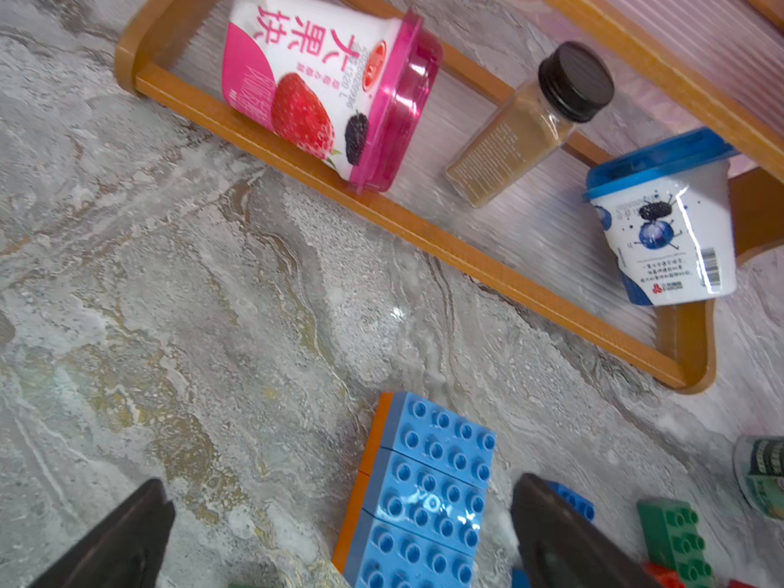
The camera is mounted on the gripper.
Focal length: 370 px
Operator: distance from fingertips to the blue slab @ x=428, y=433? Roughly is fine. Tell me briefly.
Robot: The blue slab @ x=428, y=433 is located 13 cm from the end effector's fingertips.
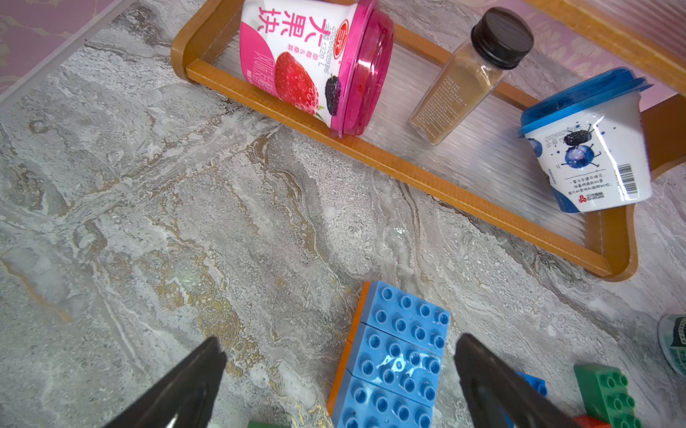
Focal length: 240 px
Operator: distance from fingertips to the blue block @ x=396, y=312? Roughly is fine. Tell me briefly.
Robot: The blue block @ x=396, y=312 is located 10 cm from the end effector's fingertips.
